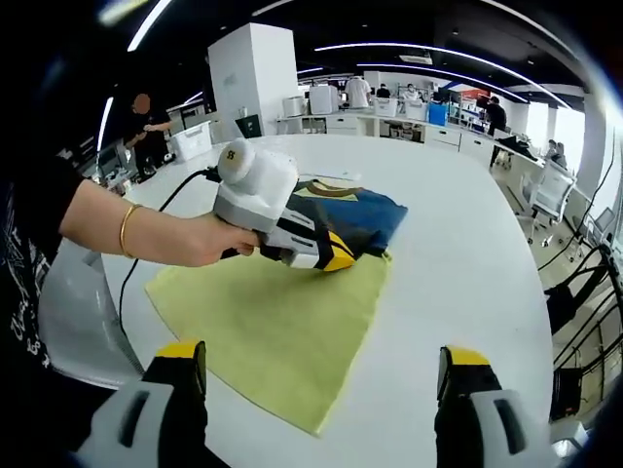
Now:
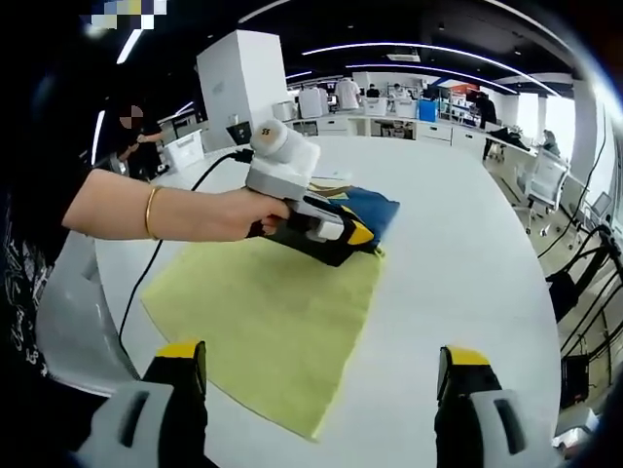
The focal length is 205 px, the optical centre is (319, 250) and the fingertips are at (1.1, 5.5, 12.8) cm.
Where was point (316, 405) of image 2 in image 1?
[320, 403]
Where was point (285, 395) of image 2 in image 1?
[290, 392]
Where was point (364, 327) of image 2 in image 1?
[370, 329]
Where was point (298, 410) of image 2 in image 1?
[302, 407]
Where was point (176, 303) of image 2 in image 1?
[181, 296]
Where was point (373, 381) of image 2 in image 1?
[376, 381]
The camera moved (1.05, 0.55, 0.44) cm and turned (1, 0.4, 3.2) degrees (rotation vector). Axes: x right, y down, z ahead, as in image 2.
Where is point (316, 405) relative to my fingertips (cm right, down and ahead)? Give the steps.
In image 1: (320, 403)
Lens distortion: too large to triangulate
Estimated depth: about 14.3 cm
Right of the camera: about -0.3 cm
Down from the camera: about 13.7 cm
Offset = (right, down, depth) - fingertips = (-0.3, 13.7, 14.3) - (1.1, 5.5, 12.8) = (-1.4, 8.2, 1.5) cm
Between the fingers? no
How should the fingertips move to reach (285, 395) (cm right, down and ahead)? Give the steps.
In image 1: (290, 392)
Lens distortion: too large to triangulate
Estimated depth: about 15.2 cm
Right of the camera: about -3.1 cm
Down from the camera: about 13.2 cm
Offset = (right, down, depth) - fingertips = (-3.1, 13.2, 15.2) - (1.1, 5.5, 12.8) = (-4.2, 7.7, 2.4) cm
Between the fingers? no
